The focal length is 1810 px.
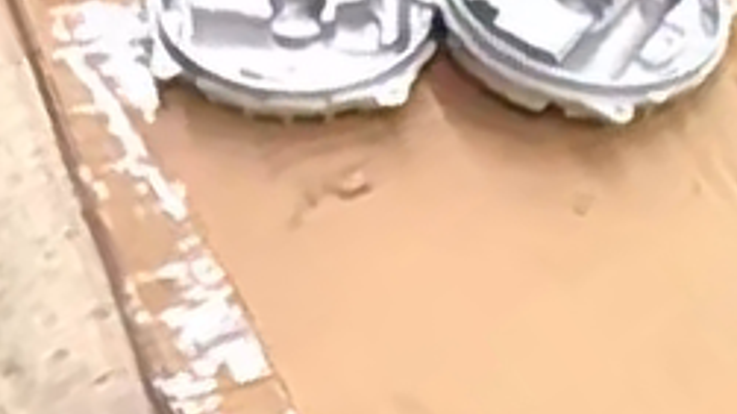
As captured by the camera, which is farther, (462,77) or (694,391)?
(462,77)

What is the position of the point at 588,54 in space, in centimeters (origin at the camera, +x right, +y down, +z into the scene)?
(8.0, -5.6, 66.7)

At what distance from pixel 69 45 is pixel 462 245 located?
0.182m

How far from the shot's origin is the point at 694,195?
2.158ft

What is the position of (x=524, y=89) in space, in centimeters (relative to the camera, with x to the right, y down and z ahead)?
(5.6, -4.3, 66.3)

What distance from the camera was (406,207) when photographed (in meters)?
0.649

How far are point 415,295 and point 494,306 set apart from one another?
0.027m

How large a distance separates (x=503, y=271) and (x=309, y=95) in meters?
0.100

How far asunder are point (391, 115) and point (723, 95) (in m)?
0.125

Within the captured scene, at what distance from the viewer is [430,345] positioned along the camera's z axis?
1.993ft

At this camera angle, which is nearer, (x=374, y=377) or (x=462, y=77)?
(x=374, y=377)

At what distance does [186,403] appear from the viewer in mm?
586

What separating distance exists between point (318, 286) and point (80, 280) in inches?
3.34

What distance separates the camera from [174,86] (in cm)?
67.7

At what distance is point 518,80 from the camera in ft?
2.174

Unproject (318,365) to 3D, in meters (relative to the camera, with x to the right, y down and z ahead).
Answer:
(-0.017, 0.053, 0.598)

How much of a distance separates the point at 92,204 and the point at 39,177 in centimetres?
2.5

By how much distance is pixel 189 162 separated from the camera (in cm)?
66.1

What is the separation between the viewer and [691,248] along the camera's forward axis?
0.641m

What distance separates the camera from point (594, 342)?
0.612 meters
